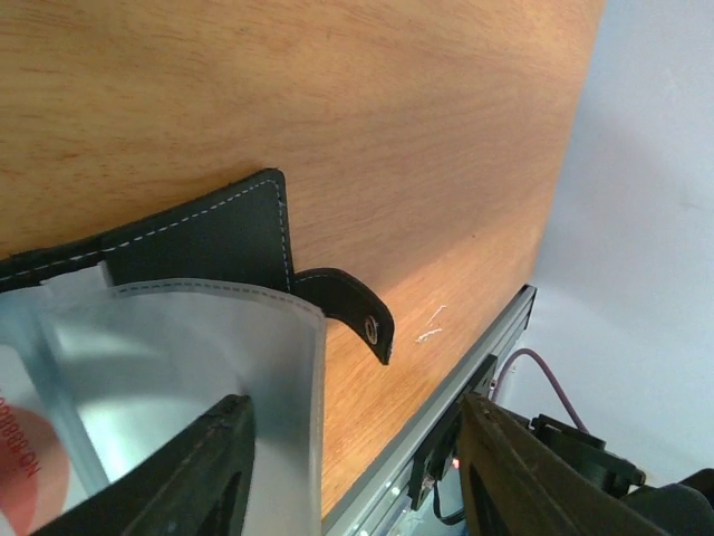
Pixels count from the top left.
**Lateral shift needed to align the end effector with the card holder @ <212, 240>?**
Left 3.8 cm.

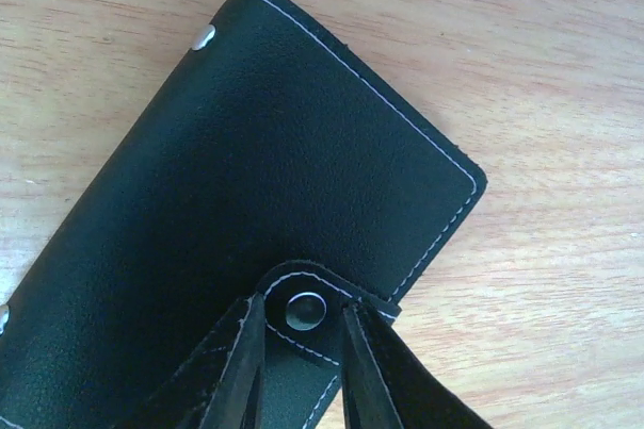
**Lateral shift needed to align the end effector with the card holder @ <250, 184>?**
Left 1.1 cm.

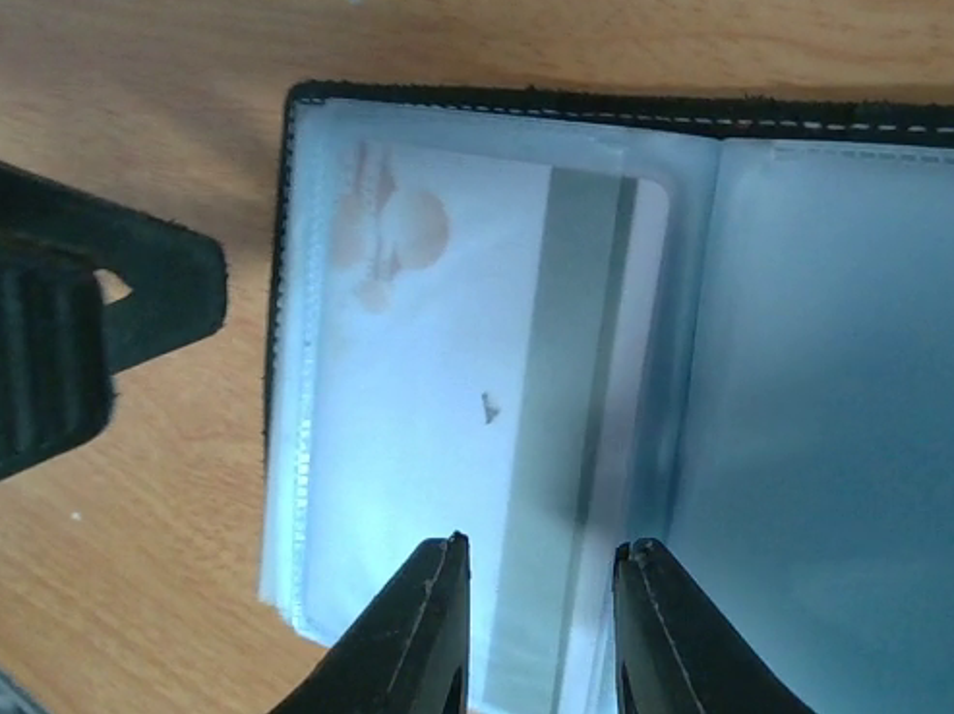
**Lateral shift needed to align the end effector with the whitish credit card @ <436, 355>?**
Left 1.6 cm.

